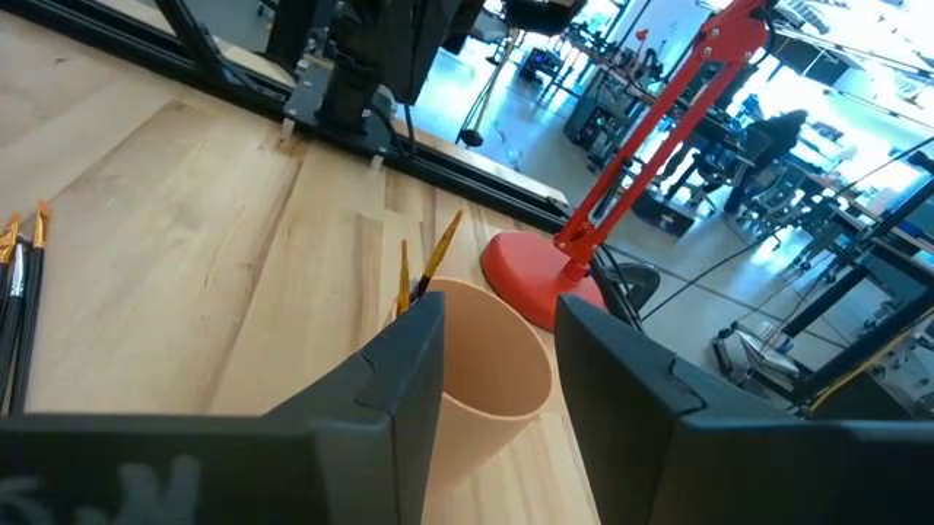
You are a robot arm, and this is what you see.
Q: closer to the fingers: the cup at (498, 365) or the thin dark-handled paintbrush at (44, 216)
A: It would be the cup.
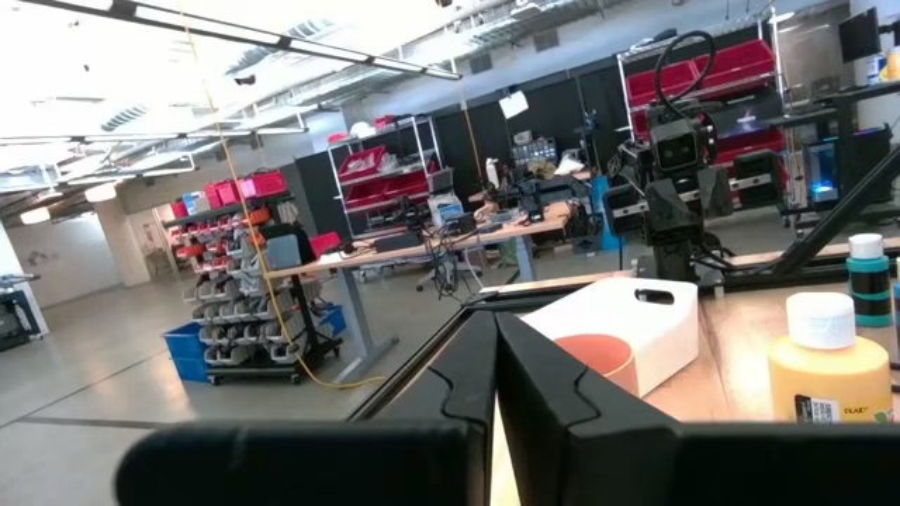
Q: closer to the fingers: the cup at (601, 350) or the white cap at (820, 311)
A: It would be the white cap.
